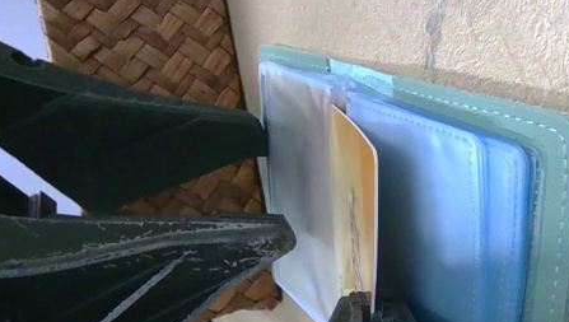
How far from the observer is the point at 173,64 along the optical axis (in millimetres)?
263

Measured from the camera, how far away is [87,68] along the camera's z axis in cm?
25.1

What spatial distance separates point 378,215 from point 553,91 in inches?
2.68

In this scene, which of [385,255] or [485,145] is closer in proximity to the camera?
[485,145]

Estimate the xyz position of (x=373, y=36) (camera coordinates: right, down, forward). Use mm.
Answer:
(24, -34, 150)

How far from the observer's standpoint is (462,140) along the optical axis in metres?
0.113

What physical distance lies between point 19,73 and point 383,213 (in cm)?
12.1

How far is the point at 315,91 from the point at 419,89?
0.188ft

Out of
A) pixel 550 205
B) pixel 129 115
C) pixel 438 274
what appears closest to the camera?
pixel 550 205

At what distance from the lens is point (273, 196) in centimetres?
23.9

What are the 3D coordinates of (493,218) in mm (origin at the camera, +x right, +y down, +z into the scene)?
(42, 12, 106)

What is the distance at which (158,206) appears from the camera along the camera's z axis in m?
0.236

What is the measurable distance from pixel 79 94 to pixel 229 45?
3.77 inches

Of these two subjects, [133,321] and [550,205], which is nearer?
[550,205]

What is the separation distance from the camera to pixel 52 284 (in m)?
0.156

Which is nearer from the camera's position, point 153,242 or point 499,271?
point 499,271

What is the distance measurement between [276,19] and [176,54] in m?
0.065

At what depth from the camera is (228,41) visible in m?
0.272

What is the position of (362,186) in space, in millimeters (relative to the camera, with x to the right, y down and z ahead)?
(21, 7, 147)

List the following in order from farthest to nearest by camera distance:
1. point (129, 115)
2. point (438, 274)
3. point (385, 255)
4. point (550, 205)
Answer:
1. point (129, 115)
2. point (385, 255)
3. point (438, 274)
4. point (550, 205)

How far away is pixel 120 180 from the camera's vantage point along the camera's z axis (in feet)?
0.704

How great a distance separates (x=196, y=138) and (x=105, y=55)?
72 mm

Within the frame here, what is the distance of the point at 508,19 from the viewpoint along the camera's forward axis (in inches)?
3.99
